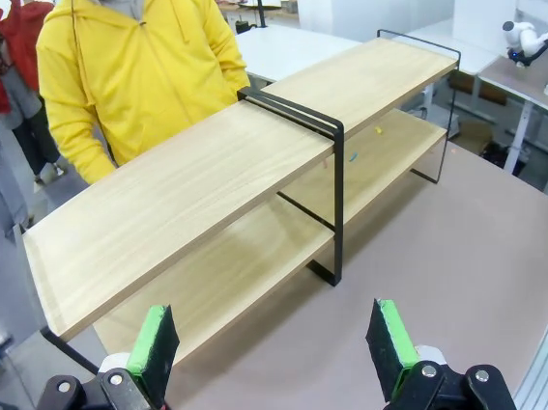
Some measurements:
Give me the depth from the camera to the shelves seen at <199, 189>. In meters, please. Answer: 0.414 m.
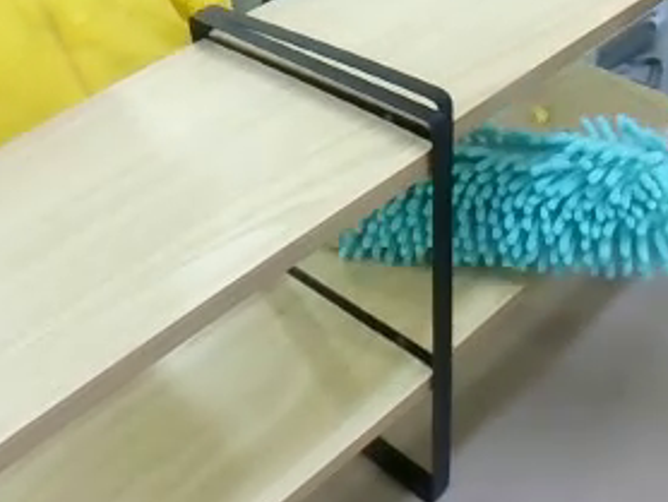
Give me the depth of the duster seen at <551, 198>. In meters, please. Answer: 0.572 m.
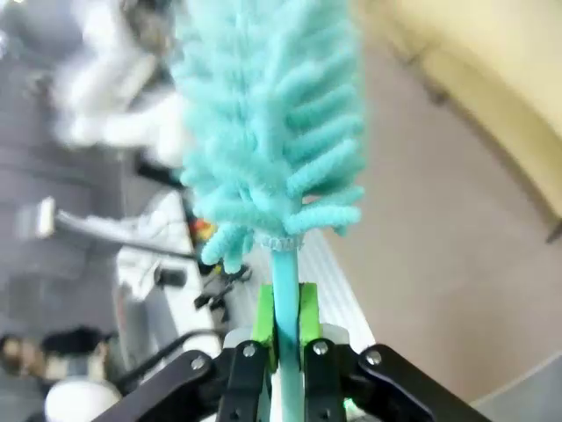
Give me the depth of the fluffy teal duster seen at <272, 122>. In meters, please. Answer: 0.095 m.
